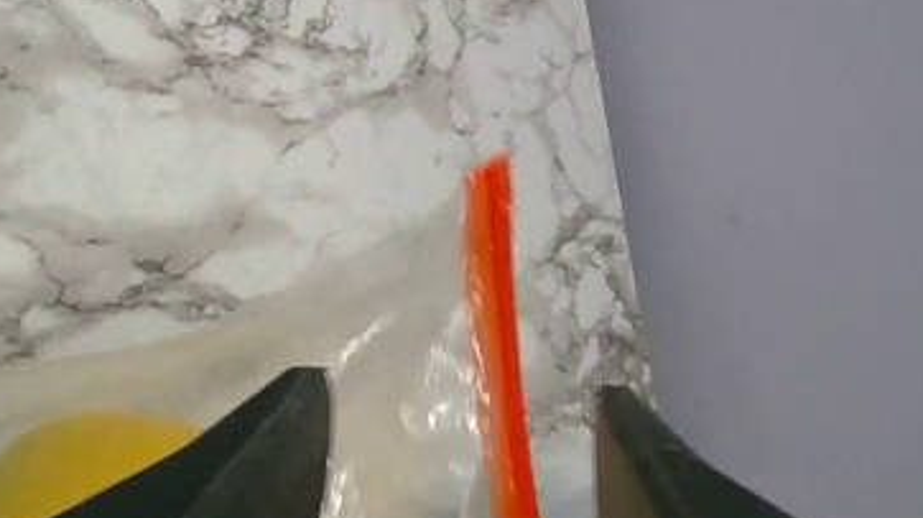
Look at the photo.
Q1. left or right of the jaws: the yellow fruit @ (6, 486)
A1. left

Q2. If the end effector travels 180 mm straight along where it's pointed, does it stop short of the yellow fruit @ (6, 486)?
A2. no

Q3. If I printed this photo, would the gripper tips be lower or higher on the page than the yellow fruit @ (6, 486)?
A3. higher

